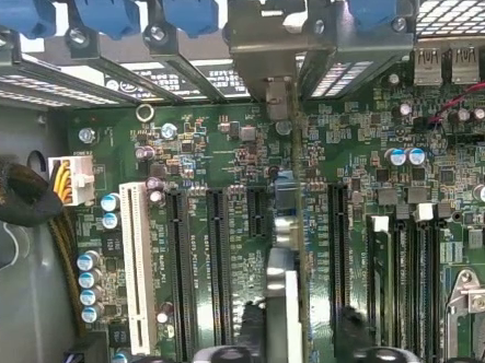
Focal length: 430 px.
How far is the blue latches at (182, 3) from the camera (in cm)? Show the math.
True size ≈ 1.2 cm
Opposite edges: (164, 5), (215, 0)
Size in pixels = √((215 − 164)² + (5 − 0)²) = 51 px
Depth = focal length × true size ÷ size in pixels = 430 × 1.2 ÷ 51 = 10.1 cm
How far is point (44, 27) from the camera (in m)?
0.10
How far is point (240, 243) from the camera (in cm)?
22.4
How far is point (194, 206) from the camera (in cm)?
22.2
